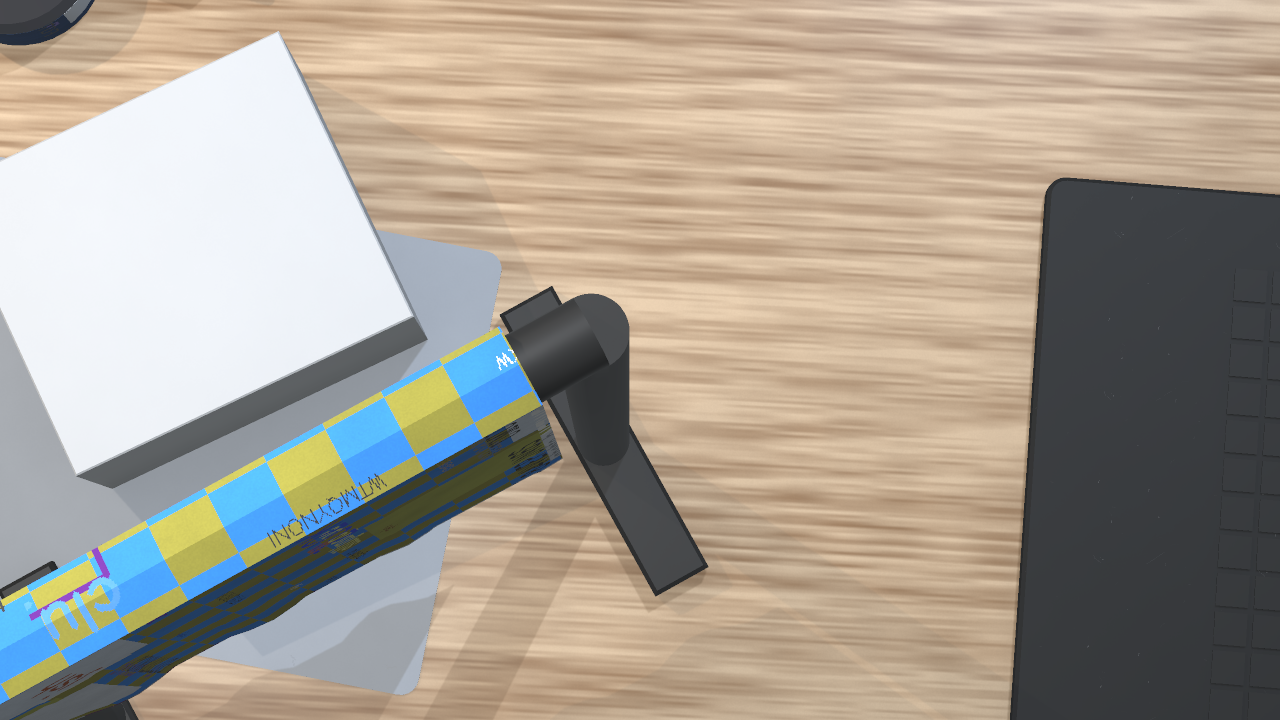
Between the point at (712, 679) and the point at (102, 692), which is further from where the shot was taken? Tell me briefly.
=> The more distant is the point at (712, 679).
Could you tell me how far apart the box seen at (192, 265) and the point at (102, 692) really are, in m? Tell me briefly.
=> Roughly 0.33 m in a straight line.
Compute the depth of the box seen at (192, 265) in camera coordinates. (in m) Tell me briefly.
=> The camera is 1.33 m from the box seen at (192, 265).
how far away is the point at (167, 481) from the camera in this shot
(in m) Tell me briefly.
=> Estimated at 1.42 m.
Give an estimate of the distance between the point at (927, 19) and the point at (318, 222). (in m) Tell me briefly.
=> I get 0.33 m.
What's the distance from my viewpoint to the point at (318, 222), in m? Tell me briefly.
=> Approximately 1.34 m.
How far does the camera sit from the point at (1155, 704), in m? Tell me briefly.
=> It's roughly 1.40 m from the lens.
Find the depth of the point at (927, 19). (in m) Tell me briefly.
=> 1.45 m.
